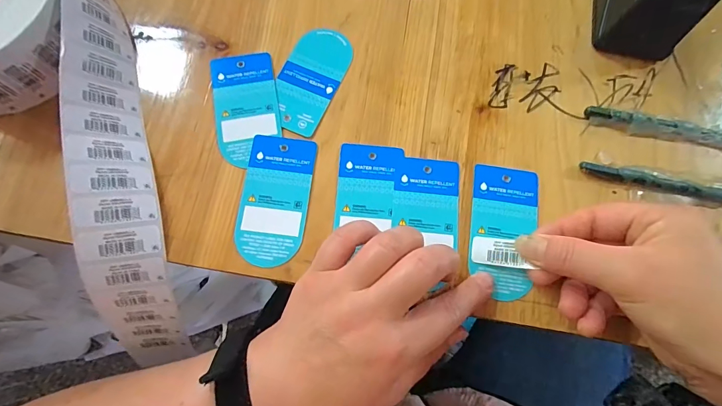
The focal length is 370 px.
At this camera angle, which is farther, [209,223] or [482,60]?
[482,60]

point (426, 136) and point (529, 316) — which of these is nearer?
point (529, 316)

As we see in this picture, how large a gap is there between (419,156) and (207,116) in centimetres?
16.1

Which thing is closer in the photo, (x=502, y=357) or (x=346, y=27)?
(x=346, y=27)

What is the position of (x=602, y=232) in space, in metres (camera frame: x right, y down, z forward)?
(0.148, 0.018, 0.226)

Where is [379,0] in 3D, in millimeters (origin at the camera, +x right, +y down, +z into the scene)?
(15, -170, 311)

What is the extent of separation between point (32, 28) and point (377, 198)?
0.254 meters

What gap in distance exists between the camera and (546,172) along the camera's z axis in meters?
0.272

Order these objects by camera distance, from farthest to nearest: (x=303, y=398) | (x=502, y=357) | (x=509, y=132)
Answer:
(x=502, y=357), (x=509, y=132), (x=303, y=398)

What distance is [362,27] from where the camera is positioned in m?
0.302

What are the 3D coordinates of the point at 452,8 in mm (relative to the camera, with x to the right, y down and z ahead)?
(77, -163, 310)

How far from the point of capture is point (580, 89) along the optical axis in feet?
0.960

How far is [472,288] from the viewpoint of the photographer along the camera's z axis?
0.235m

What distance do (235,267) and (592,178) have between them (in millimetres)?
264

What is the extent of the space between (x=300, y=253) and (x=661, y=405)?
8.53 inches

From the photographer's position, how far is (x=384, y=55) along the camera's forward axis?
0.972ft

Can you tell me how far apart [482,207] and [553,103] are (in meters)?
0.106

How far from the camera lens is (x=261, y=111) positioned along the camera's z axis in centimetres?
27.8

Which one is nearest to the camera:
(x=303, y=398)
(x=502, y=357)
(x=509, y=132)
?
(x=303, y=398)

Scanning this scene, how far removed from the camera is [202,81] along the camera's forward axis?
28.0 cm

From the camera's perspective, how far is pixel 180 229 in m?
0.252

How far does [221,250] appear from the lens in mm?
252

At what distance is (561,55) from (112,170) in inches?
13.66
